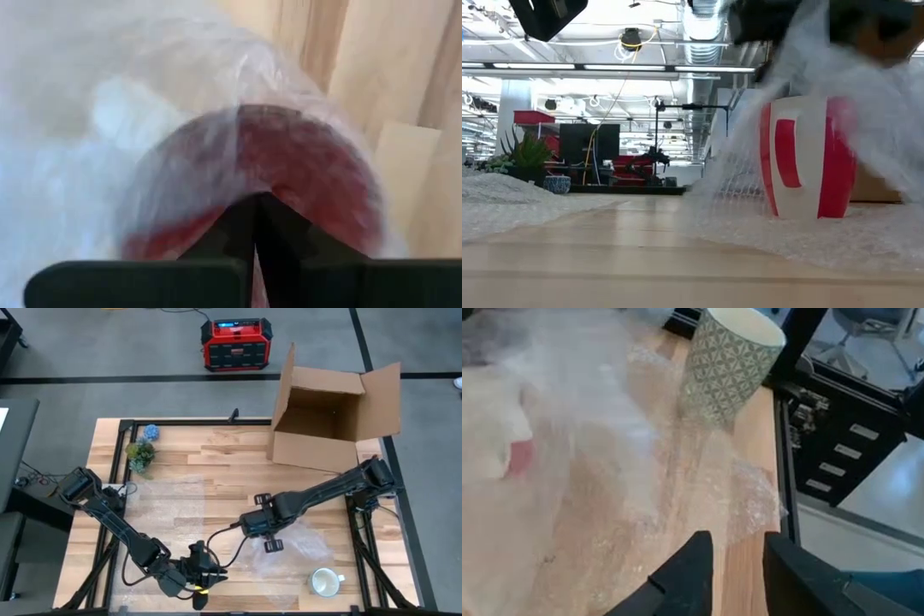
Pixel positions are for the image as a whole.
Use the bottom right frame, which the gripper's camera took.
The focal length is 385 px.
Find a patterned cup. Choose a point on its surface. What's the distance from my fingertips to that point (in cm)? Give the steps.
Where the fingertips would meet: at (741, 552), depth ≈ 11.0 cm
Patterned cup: at (730, 350), depth ≈ 33.9 cm
Forward = object depth - fingertip depth = 33.9 - 11.0 = 22.9 cm
Right of the fingertips ≈ 1.2 cm
Down from the fingertips ≈ -13.9 cm
Distance = sqrt(forward^2 + right^2 + down^2) = sqrt(22.9^2 + 1.2^2 + (-13.9)^2) = 26.8 cm
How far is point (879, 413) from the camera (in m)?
0.57
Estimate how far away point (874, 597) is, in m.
0.07
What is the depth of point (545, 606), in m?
0.23
